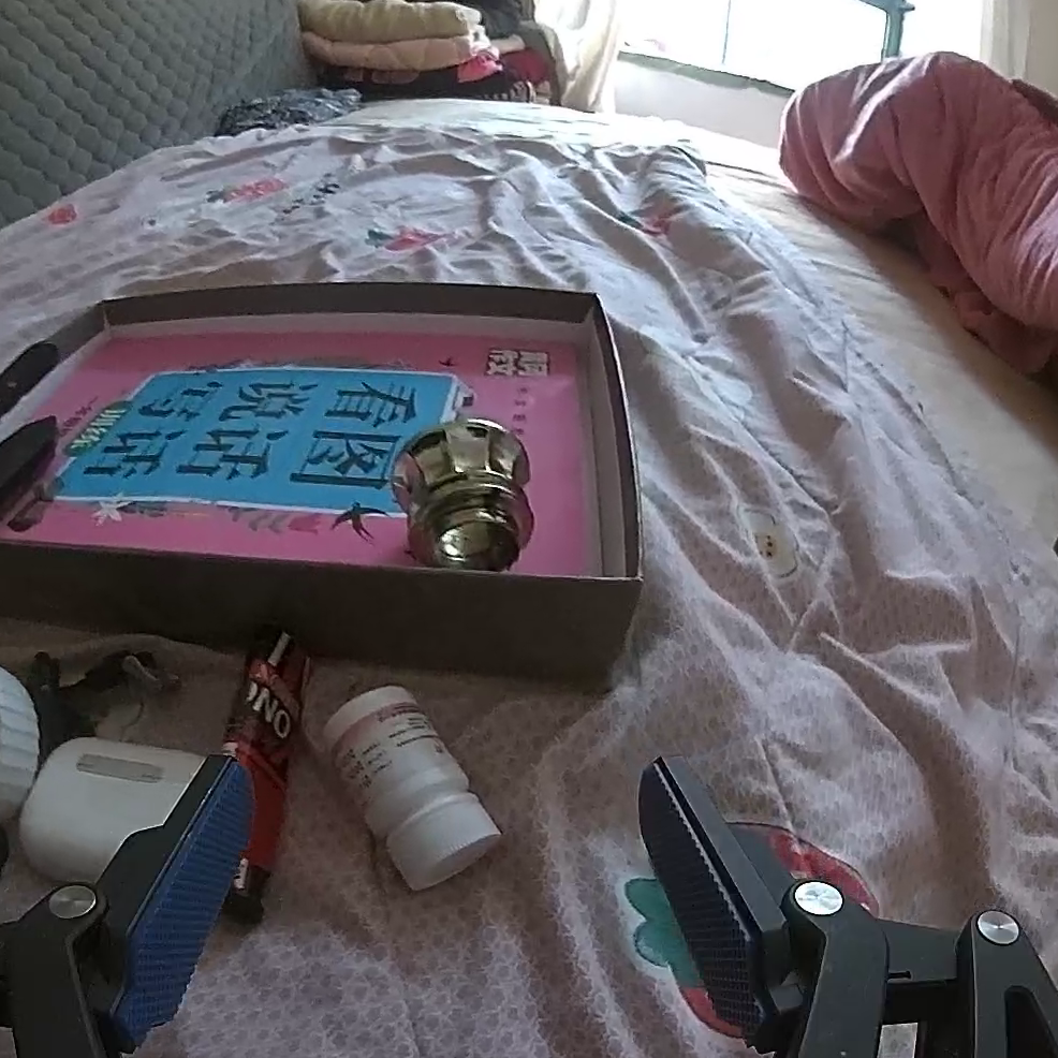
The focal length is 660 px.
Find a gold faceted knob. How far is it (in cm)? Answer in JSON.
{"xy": [460, 479], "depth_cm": 18.4}
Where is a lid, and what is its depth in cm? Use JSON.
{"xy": [454, 832], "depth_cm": 14.2}
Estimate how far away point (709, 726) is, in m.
0.165
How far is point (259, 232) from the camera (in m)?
0.481
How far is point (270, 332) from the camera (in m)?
0.349
